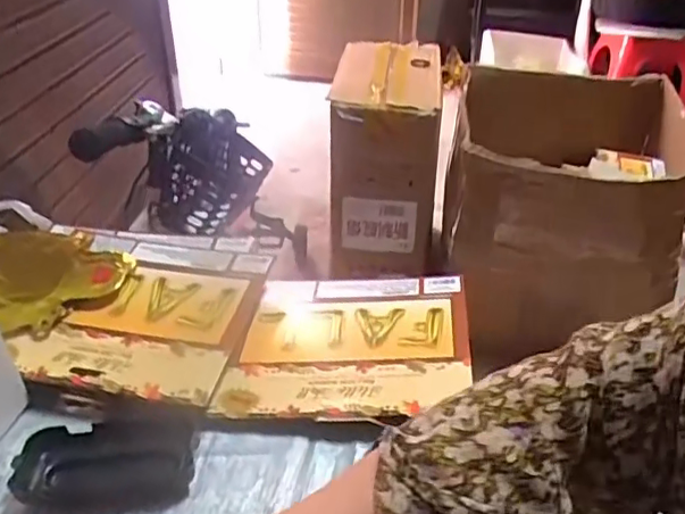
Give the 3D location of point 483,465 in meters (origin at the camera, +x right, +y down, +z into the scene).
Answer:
(0.067, 0.099, 0.306)

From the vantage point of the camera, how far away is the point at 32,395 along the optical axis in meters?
0.509

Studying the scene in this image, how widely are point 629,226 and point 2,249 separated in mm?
1197

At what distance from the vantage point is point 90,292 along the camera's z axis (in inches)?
21.67

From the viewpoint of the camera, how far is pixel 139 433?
46.8 cm

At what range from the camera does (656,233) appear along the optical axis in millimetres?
1391

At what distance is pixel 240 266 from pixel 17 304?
0.576 feet

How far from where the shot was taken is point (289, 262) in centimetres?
187.3

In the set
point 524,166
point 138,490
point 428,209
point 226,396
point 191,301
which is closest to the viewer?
point 138,490

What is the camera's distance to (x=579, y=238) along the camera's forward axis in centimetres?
135.0

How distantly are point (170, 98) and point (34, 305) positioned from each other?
1.872 meters

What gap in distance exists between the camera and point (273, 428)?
47.4 centimetres

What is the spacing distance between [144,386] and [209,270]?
0.130 m

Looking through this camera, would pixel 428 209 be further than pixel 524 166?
Yes

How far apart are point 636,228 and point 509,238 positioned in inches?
10.64

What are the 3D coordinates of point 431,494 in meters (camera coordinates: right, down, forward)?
(0.041, 0.109, 0.299)

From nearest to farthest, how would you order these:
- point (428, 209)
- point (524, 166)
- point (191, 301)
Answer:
point (191, 301)
point (524, 166)
point (428, 209)

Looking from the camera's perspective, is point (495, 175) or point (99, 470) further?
point (495, 175)

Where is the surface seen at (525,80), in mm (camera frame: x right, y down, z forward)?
(501, -484, 1757)

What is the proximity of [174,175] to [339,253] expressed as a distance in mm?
748

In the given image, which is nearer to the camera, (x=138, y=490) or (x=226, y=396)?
(x=138, y=490)

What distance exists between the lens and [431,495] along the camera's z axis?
0.299 metres

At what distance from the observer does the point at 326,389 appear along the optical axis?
0.487 meters
